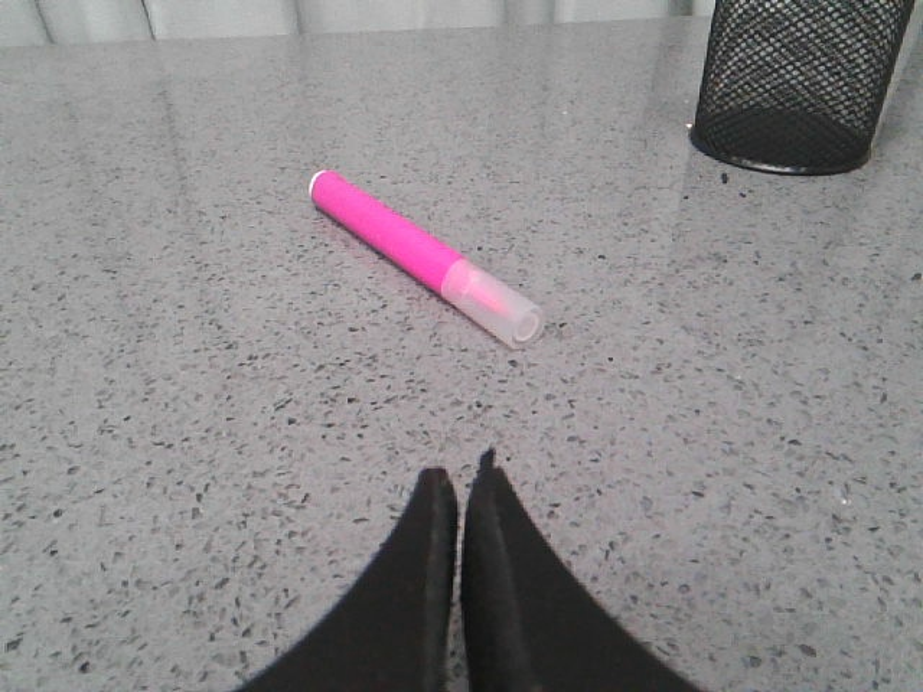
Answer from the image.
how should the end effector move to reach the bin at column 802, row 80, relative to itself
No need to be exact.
0.15 meters to the right, 0.06 meters up and 0.22 meters forward from the fingertips.
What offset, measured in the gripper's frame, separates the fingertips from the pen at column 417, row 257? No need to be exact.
To get to the pen at column 417, row 257: 0.01 meters to the left, 0.01 meters up and 0.14 meters forward.
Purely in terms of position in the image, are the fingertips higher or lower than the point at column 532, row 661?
In the image, the fingertips appear higher than the point at column 532, row 661.
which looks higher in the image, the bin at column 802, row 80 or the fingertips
In the image, the bin at column 802, row 80 appears higher than the fingertips.
